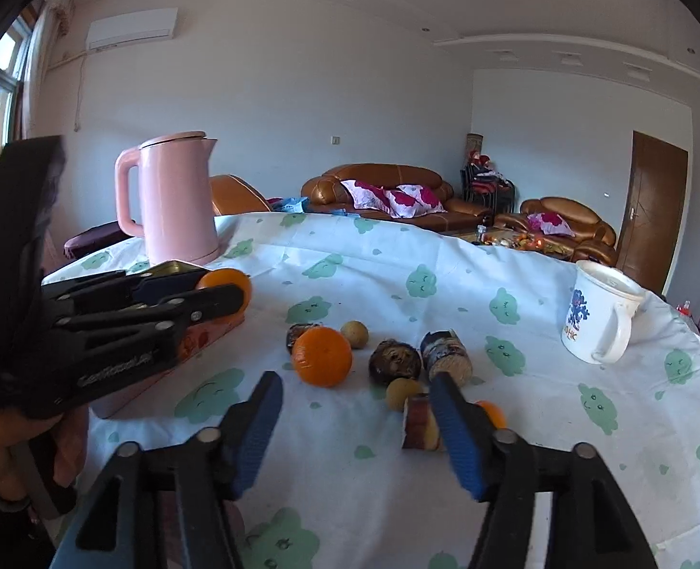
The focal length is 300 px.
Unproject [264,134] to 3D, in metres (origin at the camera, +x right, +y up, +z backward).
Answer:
(-0.786, 1.385, -2.373)

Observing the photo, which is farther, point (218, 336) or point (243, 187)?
point (243, 187)

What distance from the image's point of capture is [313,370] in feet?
0.687

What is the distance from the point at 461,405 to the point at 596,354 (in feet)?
0.938

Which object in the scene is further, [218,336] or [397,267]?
[397,267]

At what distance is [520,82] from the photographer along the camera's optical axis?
302.7cm

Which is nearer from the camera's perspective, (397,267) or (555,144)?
(397,267)

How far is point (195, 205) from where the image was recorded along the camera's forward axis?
0.424 m

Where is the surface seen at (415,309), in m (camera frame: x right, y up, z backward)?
(0.076, -0.029, -0.336)

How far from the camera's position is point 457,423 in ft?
0.239

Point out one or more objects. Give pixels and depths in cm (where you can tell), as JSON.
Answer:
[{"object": "smaller orange", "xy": [493, 414]}, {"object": "dark fruit", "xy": [395, 361], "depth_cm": 22.2}]

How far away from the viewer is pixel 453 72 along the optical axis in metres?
3.358

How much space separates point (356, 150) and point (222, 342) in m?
3.125

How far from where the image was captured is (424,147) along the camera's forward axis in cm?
354.1

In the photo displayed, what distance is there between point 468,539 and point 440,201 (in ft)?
10.953

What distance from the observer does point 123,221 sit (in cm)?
40.9

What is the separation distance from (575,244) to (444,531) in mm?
3323

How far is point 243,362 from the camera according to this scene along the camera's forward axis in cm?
24.4
